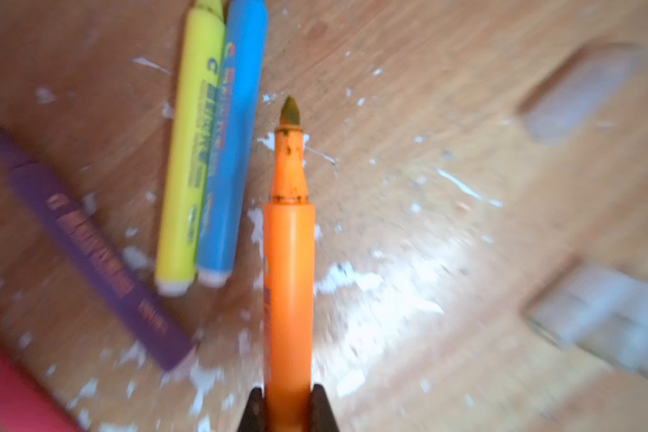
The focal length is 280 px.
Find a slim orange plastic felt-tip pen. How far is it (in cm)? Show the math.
Pixel: (288, 211)
Edges: (264, 299), (313, 299)
Apparent size = 313 - 264 = 49 px
Physical size ≈ 1.4 cm
Distance = focal length × physical size / apparent size = 280 × 1.4 / 49 = 8.0 cm
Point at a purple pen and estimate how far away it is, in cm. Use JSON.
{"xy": [34, 182], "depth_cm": 10.7}
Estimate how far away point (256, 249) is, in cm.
12.3
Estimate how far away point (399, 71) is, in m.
0.115
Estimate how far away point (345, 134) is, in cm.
11.8
